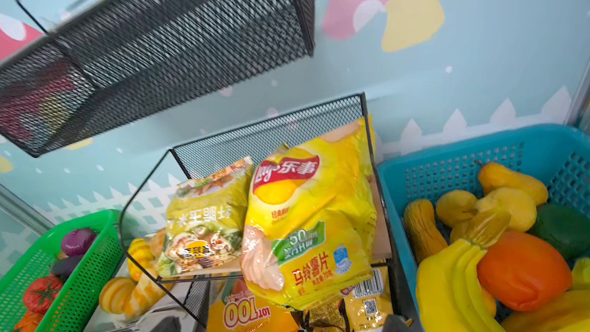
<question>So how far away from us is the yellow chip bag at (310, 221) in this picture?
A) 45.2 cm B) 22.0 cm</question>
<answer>B</answer>
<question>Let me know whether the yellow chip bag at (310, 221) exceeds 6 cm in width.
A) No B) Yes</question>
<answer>B</answer>
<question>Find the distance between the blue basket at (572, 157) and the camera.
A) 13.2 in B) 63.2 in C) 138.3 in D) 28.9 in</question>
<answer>A</answer>
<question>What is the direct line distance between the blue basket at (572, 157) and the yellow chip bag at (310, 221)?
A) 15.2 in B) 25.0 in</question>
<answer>A</answer>
